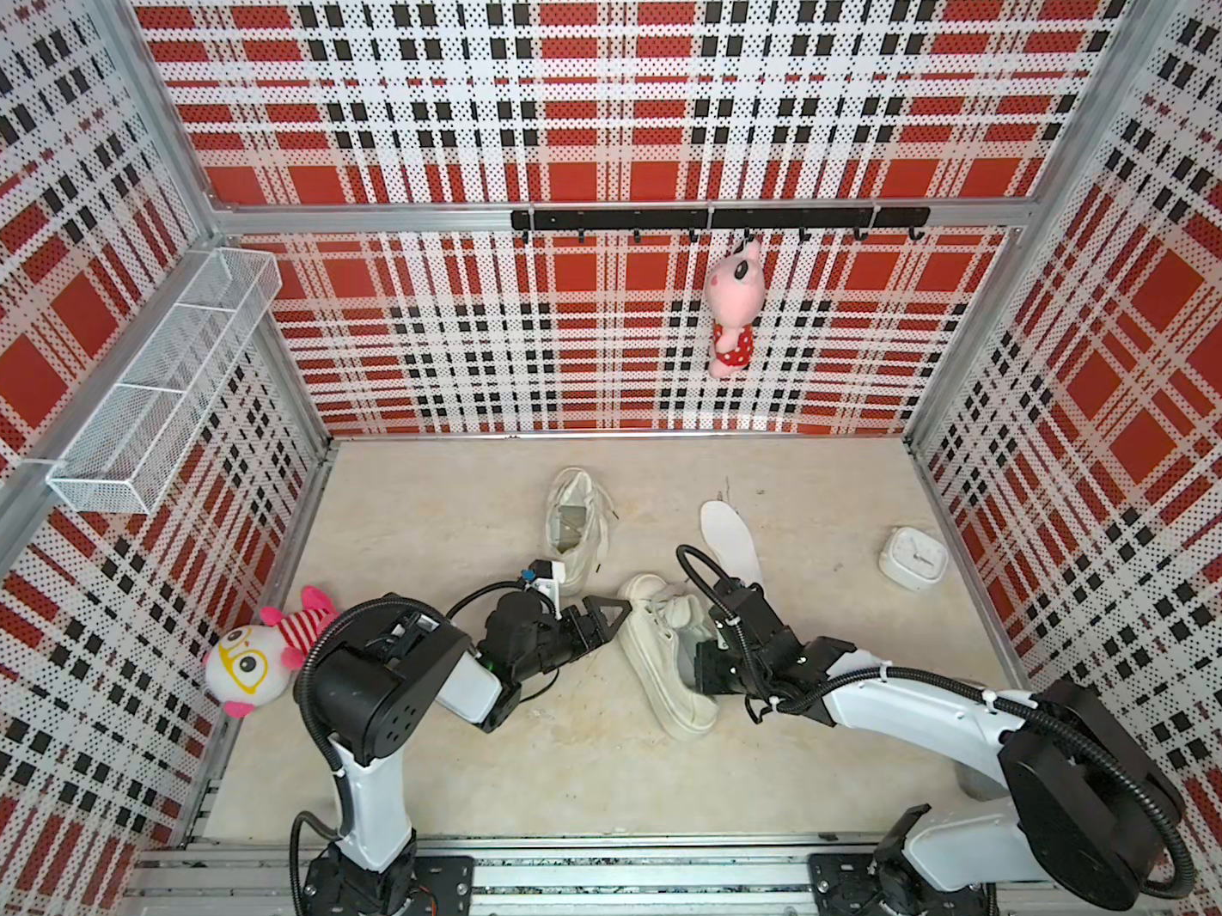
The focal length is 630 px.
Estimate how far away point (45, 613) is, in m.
0.66
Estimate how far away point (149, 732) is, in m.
0.80
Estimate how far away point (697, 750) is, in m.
0.86
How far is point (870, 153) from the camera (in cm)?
86.2
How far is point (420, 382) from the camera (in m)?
1.20
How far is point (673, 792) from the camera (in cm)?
82.5
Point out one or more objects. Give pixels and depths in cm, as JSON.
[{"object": "white wire mesh basket", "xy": [155, 403], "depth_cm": 75.3}, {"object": "black hook rail", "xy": [637, 219], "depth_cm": 89.4}, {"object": "pink hanging plush toy", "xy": [736, 283], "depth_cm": 92.1}]
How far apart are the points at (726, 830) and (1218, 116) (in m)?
0.97
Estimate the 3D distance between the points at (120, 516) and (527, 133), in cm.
70.5
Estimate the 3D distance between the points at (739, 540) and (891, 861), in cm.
52.4
